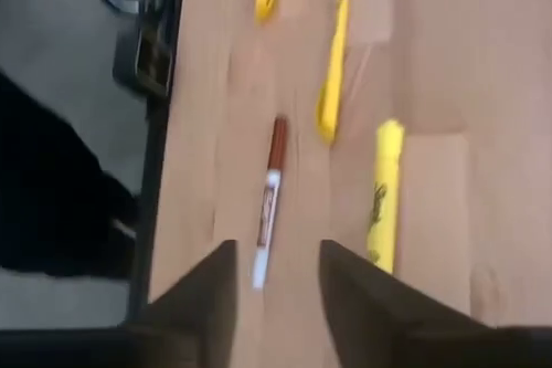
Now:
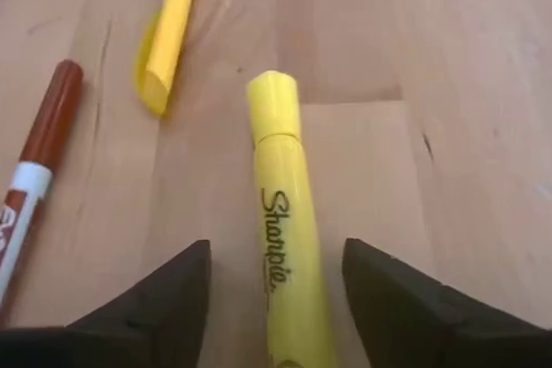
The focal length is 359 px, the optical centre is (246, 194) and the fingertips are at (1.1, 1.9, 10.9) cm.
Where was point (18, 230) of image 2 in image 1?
[273, 203]
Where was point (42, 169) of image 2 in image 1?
[278, 171]
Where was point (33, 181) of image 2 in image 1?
[276, 178]
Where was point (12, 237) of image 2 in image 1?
[272, 206]
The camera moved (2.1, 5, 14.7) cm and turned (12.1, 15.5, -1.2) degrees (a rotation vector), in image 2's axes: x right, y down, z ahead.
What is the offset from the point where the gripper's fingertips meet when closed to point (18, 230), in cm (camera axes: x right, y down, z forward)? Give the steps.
In image 1: (273, 203)
Lens distortion: small
With the camera's turn undone = (273, 203) rotated by (-12.1, -15.5, 1.2) degrees = (173, 281)
Parallax in x = 173 − 18 = 155 px
Pixels from centre = 173 − 246 = -73 px
Depth = (focal length × move right − pixels from centre × move ahead) ÷ parallax = (359 × 2.1 − (-73) × 14.7) ÷ 155 = (753.9 − (-1073.1)) ÷ 155 = 1827 ÷ 155 = 11.8 cm
Right of the camera = (x − centre x) × depth ÷ focal length = (18 − 246) × 11.8 ÷ 359 = -7.5 cm
Down from the camera = (y − centre y) × depth ÷ focal length = (230 − 194) × 11.8 ÷ 359 = 1.2 cm
Offset = (right, down, depth) − fingertips = (-7.5, 1.2, 11.8) − (1.1, 1.9, 10.9) = (-8.6, -0.7, 0.9) cm
Between the fingers? no
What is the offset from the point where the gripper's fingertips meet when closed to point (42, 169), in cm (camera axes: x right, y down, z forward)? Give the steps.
In image 1: (278, 171)
Lens distortion: small
With the camera's turn undone = (278, 171) rotated by (-12.1, -15.5, 1.2) degrees = (179, 248)
Parallax in x = 179 − 42 = 137 px
Pixels from centre = 179 − 246 = -67 px
Depth = (focal length × move right − pixels from centre × move ahead) ÷ parallax = (359 × 2.1 − (-67) × 14.7) ÷ 137 = (753.9 − (-984.9)) ÷ 137 = 1738.8 ÷ 137 = 12.7 cm
Right of the camera = (x − centre x) × depth ÷ focal length = (42 − 246) × 12.7 ÷ 359 = -7.2 cm
Down from the camera = (y − centre y) × depth ÷ focal length = (169 − 194) × 12.7 ÷ 359 = -0.9 cm
Offset = (right, down, depth) − fingertips = (-7.2, -0.9, 12.7) − (1.1, 1.9, 10.9) = (-8.3, -2.8, 1.8) cm
Between the fingers? no
